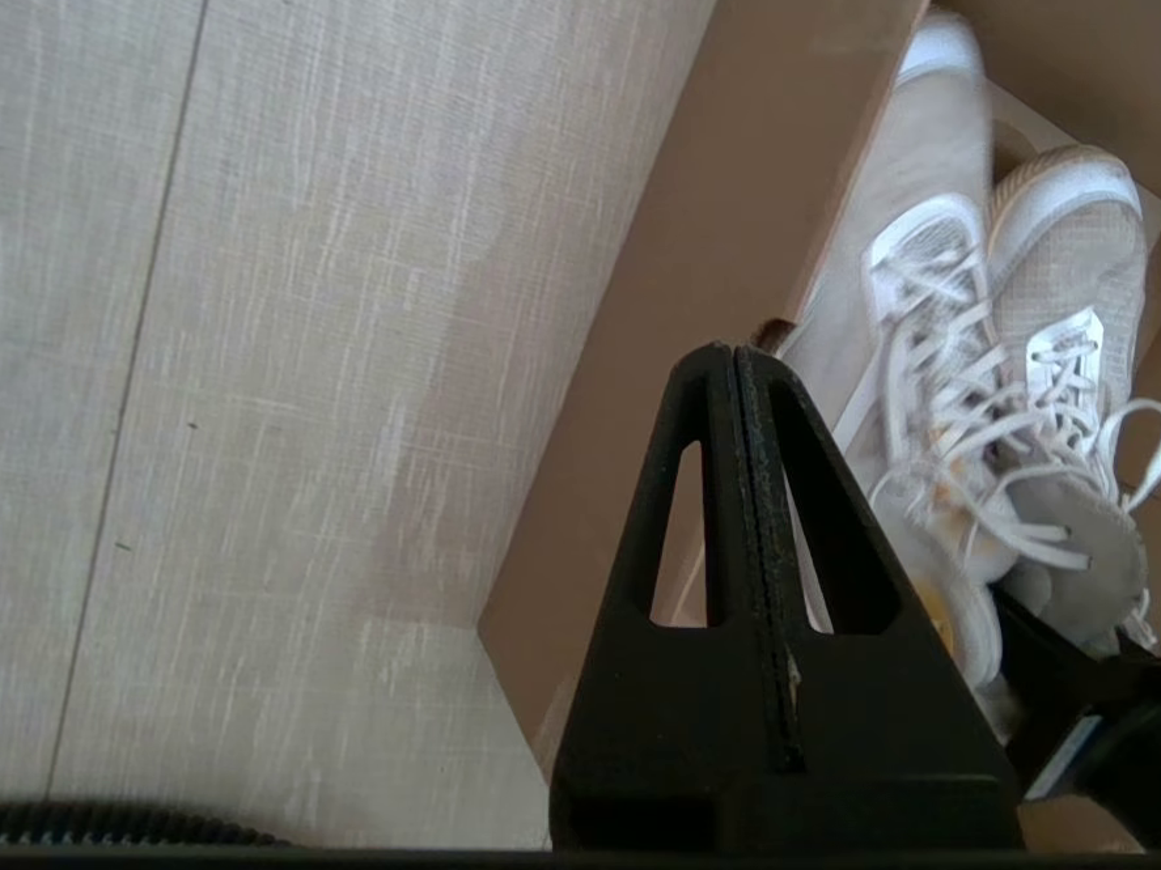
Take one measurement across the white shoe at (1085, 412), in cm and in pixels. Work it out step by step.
True span ≈ 20.1 cm
Edge pixels: (1073, 148), (1096, 651)
Apparent span = √((1096 - 1073)² + (651 - 148)²) = 504 px
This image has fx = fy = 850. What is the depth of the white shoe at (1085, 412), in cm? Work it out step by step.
Depth = focal length · true span / apparent span = 850 · 20.1 / 504 = 33.9 cm
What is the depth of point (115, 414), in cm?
27.4
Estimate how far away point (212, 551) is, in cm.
29.9
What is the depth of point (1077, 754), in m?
0.307
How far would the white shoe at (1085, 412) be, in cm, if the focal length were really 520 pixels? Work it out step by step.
Depth = focal length · true span / apparent span = 520 · 20.1 / 504 = 20.7 cm
